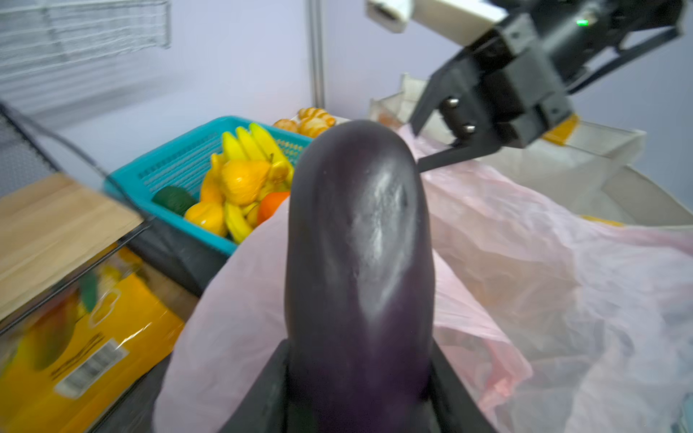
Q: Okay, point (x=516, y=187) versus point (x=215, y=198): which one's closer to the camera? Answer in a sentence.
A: Of point (x=516, y=187) and point (x=215, y=198), the lower depth value goes to point (x=516, y=187).
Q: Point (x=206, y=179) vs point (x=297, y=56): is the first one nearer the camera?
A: yes
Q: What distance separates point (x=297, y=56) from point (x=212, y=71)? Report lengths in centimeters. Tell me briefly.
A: Straight-line distance, point (x=297, y=56) to point (x=212, y=71): 25.9 centimeters.
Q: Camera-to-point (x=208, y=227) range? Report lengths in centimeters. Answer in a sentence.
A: The z-distance from the camera to point (x=208, y=227) is 37.9 centimeters.
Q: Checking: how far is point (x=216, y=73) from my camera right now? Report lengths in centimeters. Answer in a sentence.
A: In this image, the depth of point (x=216, y=73) is roughly 50.8 centimeters.
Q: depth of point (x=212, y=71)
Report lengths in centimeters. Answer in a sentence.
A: In camera coordinates, point (x=212, y=71) has a depth of 50.0 centimeters.
